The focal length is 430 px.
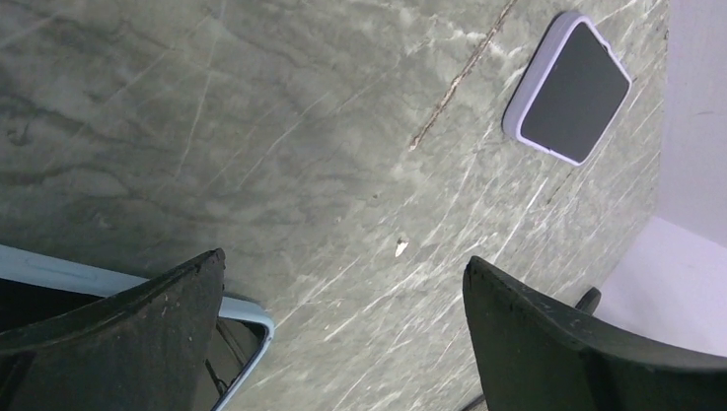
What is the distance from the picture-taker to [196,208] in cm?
14.5

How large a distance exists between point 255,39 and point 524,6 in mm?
149

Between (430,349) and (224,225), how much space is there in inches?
10.55

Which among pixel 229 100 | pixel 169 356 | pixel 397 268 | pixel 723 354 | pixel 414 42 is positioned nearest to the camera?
pixel 169 356

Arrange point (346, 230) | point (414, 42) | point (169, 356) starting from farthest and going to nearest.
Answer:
point (346, 230) > point (414, 42) > point (169, 356)

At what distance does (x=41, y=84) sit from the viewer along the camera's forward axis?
0.329ft

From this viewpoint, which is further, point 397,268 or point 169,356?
point 397,268

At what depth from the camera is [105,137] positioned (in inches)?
4.53

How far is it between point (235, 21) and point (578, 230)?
1.618ft

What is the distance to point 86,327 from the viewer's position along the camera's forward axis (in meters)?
0.080

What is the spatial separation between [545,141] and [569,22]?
0.076 metres

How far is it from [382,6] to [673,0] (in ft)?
1.034

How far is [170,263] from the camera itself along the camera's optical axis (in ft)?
0.489

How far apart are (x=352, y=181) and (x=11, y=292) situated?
0.412 ft

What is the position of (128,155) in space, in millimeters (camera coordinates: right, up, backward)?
(-68, 14, -122)

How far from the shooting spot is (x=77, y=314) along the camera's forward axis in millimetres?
87

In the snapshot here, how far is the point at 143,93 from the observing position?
0.116 metres

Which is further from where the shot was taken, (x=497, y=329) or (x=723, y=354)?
(x=723, y=354)

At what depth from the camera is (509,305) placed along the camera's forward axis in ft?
0.335

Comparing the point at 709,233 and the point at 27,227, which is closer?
the point at 27,227

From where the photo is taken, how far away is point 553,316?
0.090 m

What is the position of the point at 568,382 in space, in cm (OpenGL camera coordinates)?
(3.6, -3.1, -7.3)

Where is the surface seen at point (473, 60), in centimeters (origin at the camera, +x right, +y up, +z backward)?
(5.4, 7.0, -20.7)
